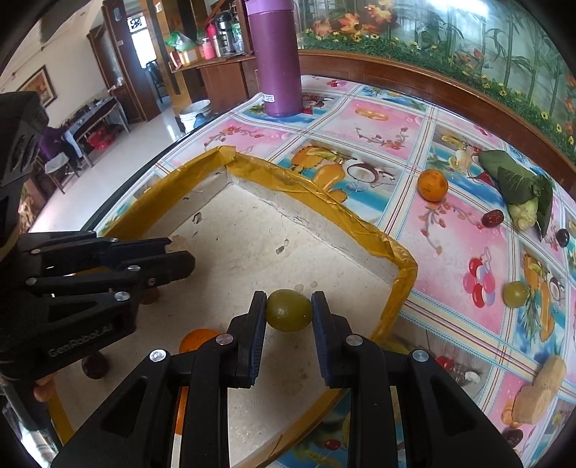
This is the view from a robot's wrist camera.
1. How far away from the viewer does the purple flask at (277,58) sit? Tell me briefly.
Around 22.9 cm.
2. Check which of the surface at (251,162) and the surface at (327,187) is farther from the camera. Answer in a sentence.
That's the surface at (327,187).
3. How far into the scene is the green grape at (289,310), counting from the camera? Tell me briefly.
Around 10.9 cm.
4. Is the surface at (405,124) farther from the camera than the surface at (323,163), or is it the other way around? Answer in a sentence.
That's the surface at (405,124).
